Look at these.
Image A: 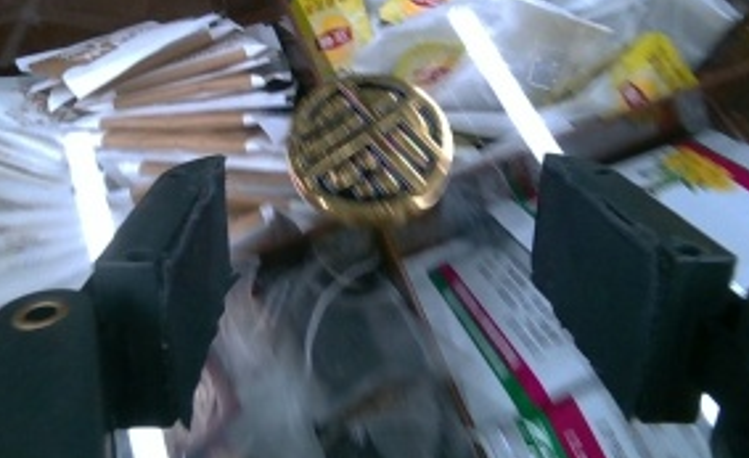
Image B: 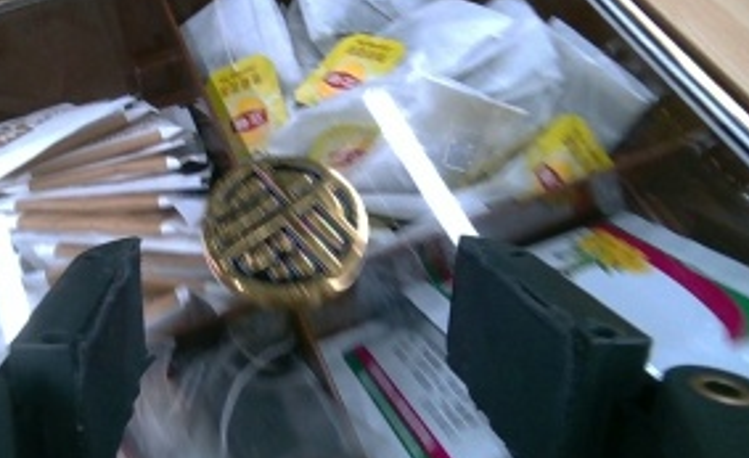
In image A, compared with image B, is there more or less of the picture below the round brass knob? More.
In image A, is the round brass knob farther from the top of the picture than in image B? No.
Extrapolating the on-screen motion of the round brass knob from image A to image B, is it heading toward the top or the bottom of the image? The bottom.
